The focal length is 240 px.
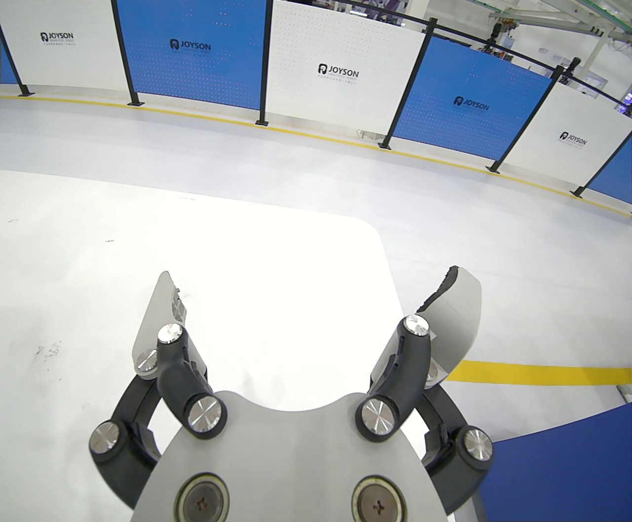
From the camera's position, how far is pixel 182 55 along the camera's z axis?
2098 millimetres

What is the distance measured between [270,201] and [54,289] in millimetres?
1329

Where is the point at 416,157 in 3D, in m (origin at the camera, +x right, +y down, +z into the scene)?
(1.297, -1.092, 2.529)

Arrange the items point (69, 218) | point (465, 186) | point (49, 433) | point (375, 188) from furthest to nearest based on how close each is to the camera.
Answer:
point (465, 186) > point (375, 188) > point (69, 218) > point (49, 433)

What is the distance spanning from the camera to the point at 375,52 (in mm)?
2005

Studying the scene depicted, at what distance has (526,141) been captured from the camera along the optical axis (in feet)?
7.979

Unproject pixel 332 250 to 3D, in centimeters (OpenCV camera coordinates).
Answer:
(5.3, -1.0, 39.4)

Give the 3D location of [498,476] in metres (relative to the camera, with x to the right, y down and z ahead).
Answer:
(0.667, 0.722, 0.693)

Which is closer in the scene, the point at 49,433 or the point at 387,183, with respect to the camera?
the point at 49,433

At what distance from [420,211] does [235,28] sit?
7.297 ft

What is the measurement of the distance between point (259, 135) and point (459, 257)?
197.5 centimetres

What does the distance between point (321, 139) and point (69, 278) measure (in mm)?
2495

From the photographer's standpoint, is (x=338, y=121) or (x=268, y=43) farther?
(x=338, y=121)

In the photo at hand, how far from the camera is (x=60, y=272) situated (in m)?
0.306

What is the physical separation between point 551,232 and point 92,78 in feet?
15.302

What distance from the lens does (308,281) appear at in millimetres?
346

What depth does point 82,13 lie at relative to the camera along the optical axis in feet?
6.023

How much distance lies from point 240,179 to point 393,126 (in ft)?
5.875

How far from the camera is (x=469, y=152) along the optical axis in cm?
253.9

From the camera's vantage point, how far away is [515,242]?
1.760 metres

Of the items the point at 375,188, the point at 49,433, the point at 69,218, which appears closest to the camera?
the point at 49,433

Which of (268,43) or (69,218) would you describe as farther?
(268,43)

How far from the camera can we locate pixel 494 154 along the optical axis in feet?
8.333
